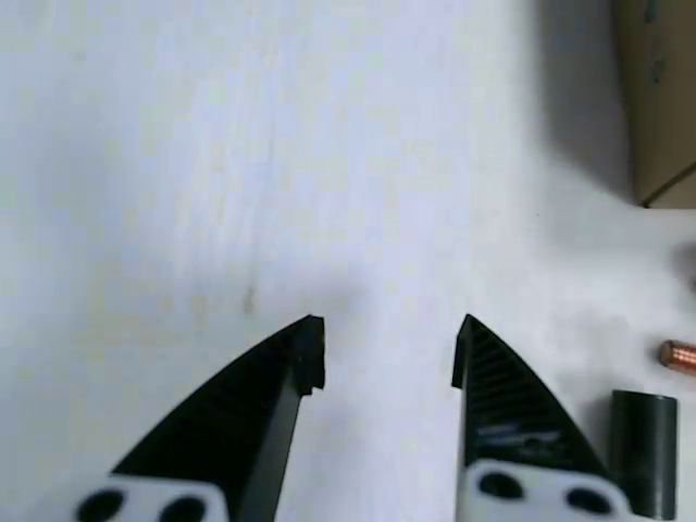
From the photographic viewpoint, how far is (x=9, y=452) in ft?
0.556

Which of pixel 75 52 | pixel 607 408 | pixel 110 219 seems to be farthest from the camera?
pixel 75 52

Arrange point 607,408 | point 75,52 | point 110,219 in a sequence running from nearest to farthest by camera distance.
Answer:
point 607,408 → point 110,219 → point 75,52

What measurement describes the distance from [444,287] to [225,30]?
0.470ft

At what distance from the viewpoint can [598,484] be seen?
7.4 centimetres

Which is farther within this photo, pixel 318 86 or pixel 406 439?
pixel 318 86

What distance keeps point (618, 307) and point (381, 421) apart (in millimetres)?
88

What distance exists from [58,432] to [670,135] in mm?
223

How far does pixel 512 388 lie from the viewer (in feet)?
0.335

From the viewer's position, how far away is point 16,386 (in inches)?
6.92

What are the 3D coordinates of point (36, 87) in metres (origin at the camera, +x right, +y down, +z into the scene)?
(-0.134, -0.075, 0.212)

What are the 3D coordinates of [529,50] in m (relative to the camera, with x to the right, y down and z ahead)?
(0.072, -0.084, 0.196)

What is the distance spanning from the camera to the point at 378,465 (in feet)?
0.520

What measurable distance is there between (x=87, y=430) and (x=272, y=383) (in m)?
0.102

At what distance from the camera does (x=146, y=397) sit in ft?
0.560

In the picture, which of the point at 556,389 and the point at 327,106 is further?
the point at 327,106

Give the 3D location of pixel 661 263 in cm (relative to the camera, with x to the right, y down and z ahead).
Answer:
(10.7, 0.1, 16.8)

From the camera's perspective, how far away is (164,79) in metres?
0.207

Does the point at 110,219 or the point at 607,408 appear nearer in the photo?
the point at 607,408

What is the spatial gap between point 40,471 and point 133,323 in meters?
0.057

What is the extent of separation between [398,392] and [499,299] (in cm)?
4.7

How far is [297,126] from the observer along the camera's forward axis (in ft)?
0.640

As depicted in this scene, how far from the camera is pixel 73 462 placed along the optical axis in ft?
0.548
